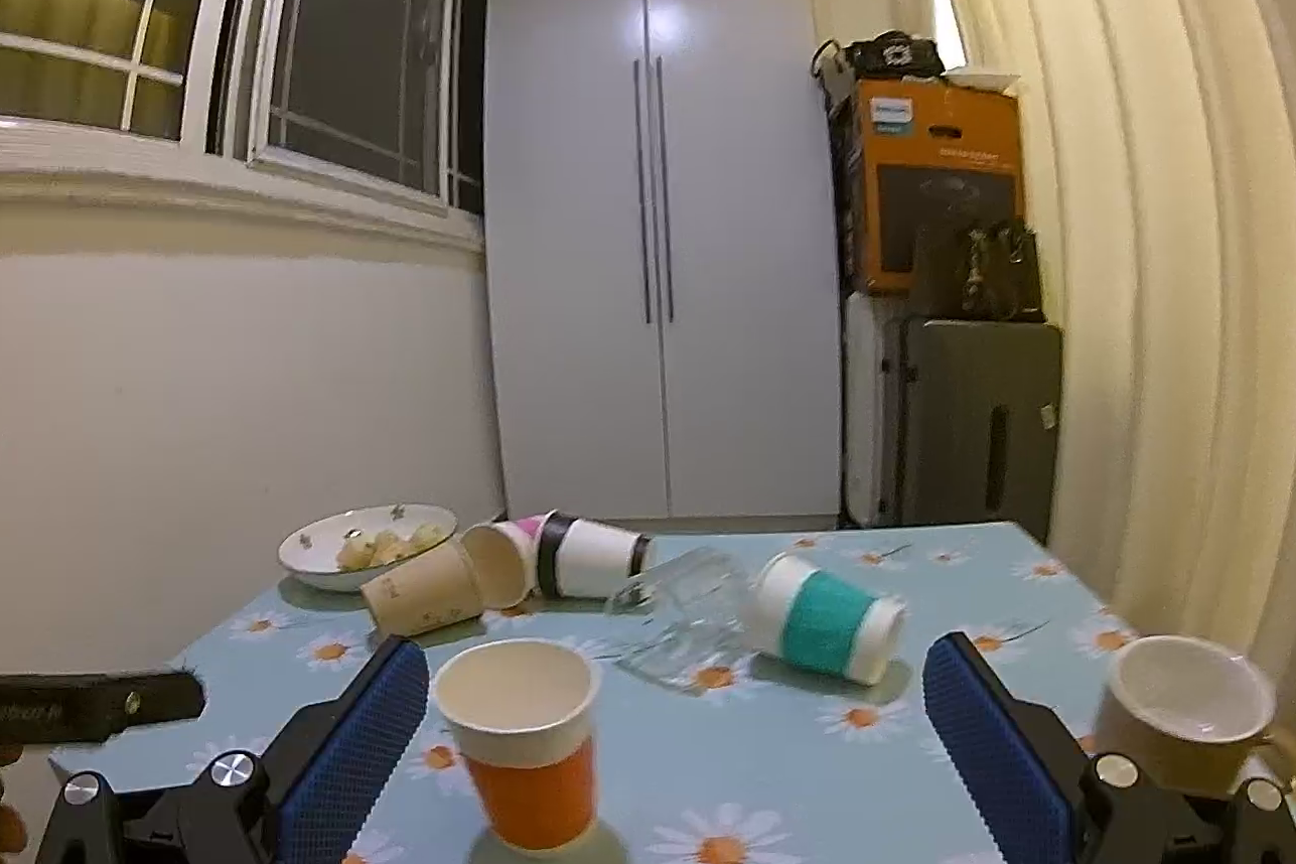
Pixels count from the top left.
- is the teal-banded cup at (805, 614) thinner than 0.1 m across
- Yes.
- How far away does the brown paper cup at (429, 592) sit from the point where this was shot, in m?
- Approximately 0.449 m.
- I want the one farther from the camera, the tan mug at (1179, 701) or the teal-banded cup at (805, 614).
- The teal-banded cup.
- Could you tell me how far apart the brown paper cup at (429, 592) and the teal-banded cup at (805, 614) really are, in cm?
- Approximately 28.1 cm.
